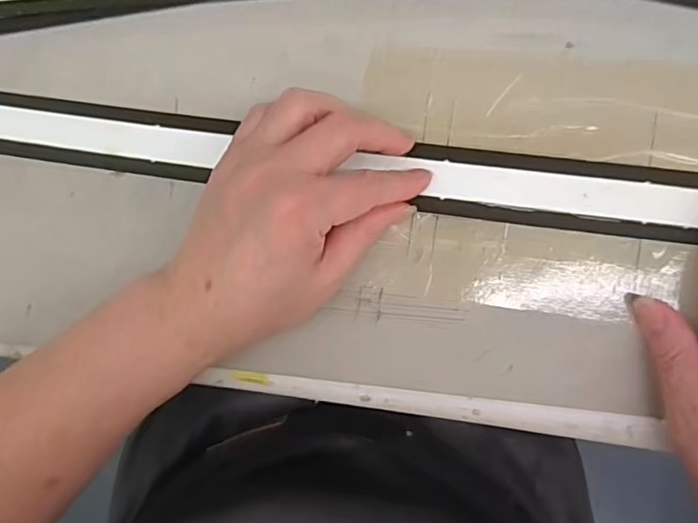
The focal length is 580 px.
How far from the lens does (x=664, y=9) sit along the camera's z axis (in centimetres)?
29.3

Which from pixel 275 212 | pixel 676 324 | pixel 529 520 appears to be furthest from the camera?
pixel 529 520

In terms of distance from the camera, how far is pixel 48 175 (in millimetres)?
332

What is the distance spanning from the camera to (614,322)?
0.302 m

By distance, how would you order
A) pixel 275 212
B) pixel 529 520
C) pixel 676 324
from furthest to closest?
pixel 529 520, pixel 676 324, pixel 275 212

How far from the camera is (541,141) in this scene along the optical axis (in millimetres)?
303

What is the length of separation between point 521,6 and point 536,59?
2.9cm

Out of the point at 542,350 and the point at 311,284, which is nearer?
the point at 311,284

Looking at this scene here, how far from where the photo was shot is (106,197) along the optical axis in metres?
0.327

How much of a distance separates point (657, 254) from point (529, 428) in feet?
0.364

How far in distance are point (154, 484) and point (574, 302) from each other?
0.357m

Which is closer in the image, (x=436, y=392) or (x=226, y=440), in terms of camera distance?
(x=436, y=392)

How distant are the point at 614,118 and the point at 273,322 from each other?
20.1 centimetres

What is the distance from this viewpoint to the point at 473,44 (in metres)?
0.304

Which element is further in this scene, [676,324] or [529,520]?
[529,520]

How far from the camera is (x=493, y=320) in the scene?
1.005ft

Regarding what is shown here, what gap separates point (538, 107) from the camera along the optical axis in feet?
0.991

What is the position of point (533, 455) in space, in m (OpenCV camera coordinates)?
(0.156, 0.165, 0.497)

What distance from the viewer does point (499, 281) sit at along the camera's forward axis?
30.6 centimetres

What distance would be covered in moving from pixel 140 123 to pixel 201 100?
37 millimetres

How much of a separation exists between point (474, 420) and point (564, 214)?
4.62 inches

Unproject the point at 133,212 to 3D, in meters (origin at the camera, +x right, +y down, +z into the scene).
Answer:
(-0.122, -0.028, 0.324)

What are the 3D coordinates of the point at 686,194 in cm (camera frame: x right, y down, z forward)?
(16.9, -3.4, 29.4)
